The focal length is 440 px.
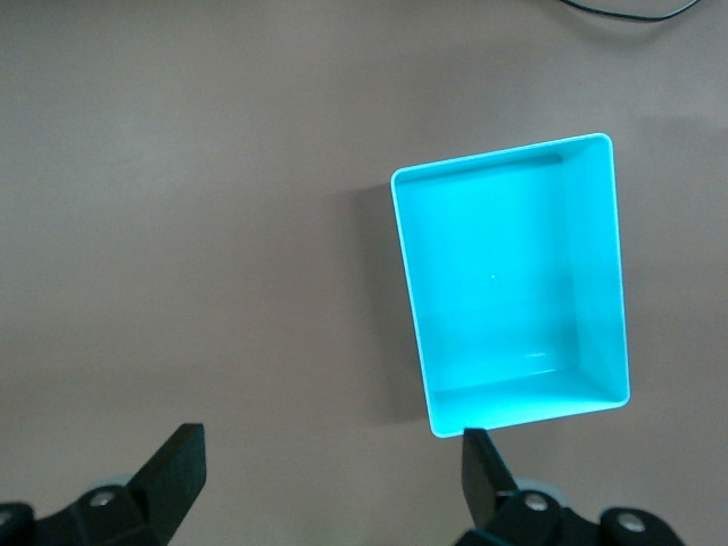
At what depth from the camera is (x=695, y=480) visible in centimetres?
65.2

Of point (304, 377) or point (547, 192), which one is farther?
point (304, 377)

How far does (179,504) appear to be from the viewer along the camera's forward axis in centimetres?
13.0

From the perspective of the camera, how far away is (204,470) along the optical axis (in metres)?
0.154

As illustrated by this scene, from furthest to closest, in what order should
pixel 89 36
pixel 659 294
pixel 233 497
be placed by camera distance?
pixel 233 497
pixel 659 294
pixel 89 36

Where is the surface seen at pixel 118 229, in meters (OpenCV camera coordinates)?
(-0.326, -0.060, 0.576)

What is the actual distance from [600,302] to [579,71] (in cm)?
29.2

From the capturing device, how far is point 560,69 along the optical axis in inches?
21.69

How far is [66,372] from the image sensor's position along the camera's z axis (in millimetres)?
608

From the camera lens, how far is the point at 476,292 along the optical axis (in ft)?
1.966

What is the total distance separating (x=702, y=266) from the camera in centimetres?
59.6

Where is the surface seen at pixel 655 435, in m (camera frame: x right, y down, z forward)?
(0.424, 0.235, 0.639)

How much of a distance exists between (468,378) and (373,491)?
22.1cm

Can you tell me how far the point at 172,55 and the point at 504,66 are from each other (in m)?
0.414

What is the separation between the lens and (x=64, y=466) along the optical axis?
63.1 cm

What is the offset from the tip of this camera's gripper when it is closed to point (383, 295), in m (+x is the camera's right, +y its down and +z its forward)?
(0.034, -0.032, 0.434)

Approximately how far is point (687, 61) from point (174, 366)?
0.783m

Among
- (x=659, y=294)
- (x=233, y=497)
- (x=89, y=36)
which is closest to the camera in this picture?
(x=89, y=36)

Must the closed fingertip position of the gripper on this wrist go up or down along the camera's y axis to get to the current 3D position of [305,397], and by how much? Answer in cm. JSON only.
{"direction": "down", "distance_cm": 11.3}

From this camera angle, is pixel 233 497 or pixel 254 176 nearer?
pixel 254 176

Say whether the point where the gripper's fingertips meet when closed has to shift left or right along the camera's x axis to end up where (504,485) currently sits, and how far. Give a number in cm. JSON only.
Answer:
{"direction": "right", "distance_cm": 4.7}

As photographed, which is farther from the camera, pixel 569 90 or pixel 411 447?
pixel 411 447

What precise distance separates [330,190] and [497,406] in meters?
0.351

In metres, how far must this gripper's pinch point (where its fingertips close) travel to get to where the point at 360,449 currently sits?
0.510

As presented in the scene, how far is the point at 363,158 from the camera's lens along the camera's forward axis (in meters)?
0.566

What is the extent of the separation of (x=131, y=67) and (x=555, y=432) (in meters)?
0.754

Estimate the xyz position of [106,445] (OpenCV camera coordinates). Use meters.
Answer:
(-0.374, 0.246, 0.627)
